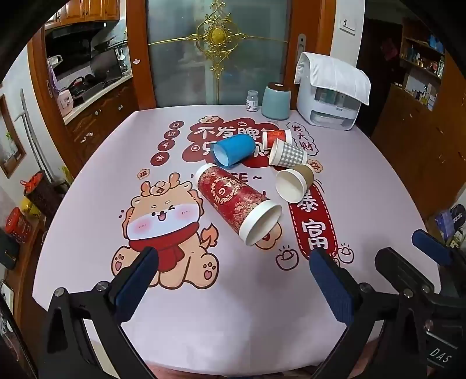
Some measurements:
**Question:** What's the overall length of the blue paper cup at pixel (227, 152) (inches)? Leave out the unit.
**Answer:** 4.5

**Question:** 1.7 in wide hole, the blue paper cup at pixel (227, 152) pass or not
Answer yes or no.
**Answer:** no

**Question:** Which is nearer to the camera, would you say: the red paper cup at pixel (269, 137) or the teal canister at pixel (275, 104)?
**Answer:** red paper cup

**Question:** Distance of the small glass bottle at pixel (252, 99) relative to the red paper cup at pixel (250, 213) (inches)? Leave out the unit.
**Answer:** 22.6

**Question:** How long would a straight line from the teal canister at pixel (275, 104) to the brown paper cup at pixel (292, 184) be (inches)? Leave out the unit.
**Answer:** 15.8

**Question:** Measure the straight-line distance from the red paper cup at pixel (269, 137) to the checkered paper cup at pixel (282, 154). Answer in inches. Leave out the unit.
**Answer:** 3.2

